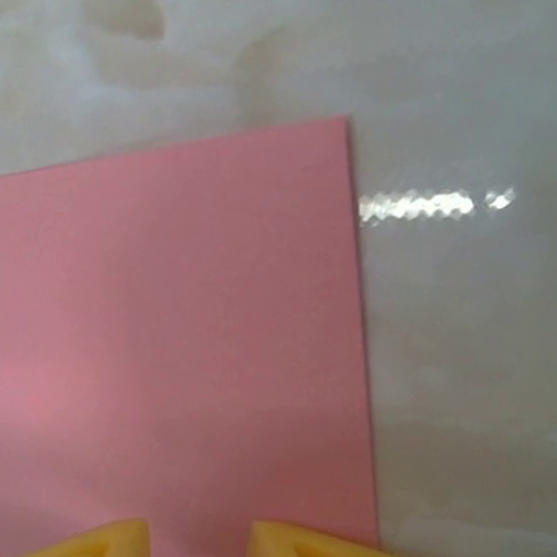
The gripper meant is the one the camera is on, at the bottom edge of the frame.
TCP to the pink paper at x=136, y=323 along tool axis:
0.015 metres
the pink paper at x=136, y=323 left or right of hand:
left
